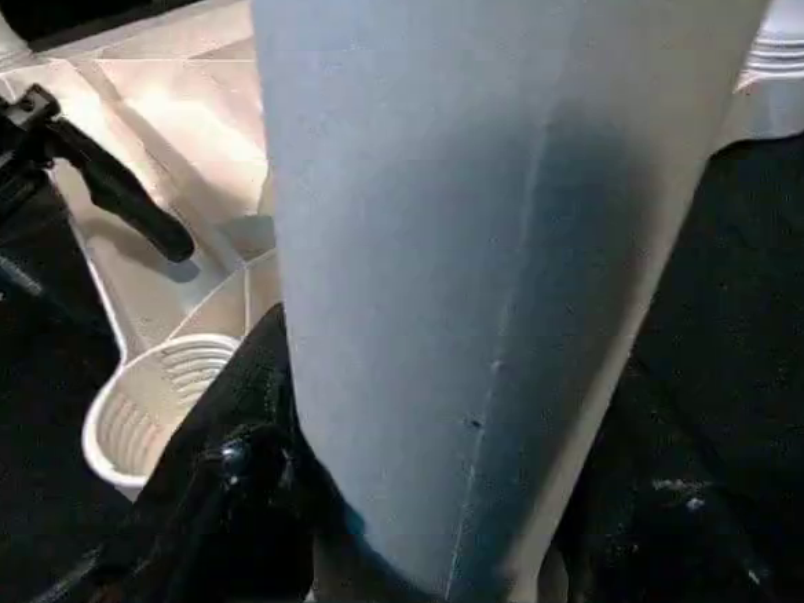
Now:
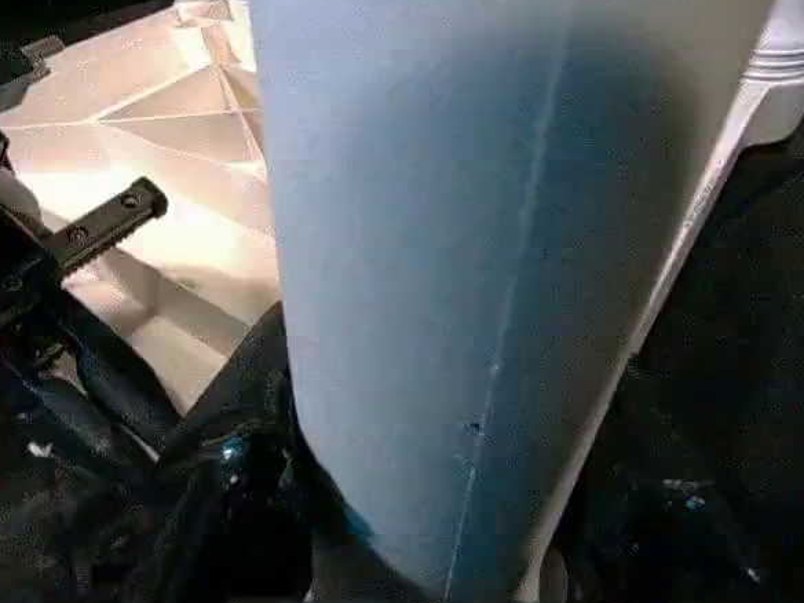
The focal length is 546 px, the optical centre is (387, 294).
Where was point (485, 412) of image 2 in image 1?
on the gripper
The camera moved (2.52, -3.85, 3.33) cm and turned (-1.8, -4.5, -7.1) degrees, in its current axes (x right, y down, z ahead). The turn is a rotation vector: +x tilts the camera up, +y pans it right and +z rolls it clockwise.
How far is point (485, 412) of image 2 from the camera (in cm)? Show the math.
Same point in image 1: it moves with the camera, so can't triangulate
Depth by eye ≈ 5.8 cm
